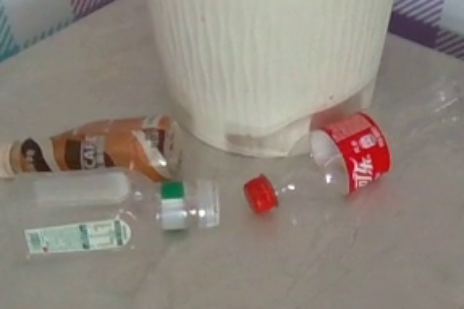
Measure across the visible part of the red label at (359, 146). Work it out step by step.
Real span ~ 6.0 cm
Edges: (347, 118), (374, 179)
Apparent span = sqrt((374 - 347)**2 + (179 - 118)**2) = 67 px
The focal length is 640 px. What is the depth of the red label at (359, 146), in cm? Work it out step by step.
Depth = focal length * real span / apparent span = 640 * 6.0 / 67 = 57.3 cm
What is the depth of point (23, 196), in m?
0.565
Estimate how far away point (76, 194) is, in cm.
53.0
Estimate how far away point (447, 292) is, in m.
0.512
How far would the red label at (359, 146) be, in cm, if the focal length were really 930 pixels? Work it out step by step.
Depth = focal length * real span / apparent span = 930 * 6.0 / 67 = 83.3 cm
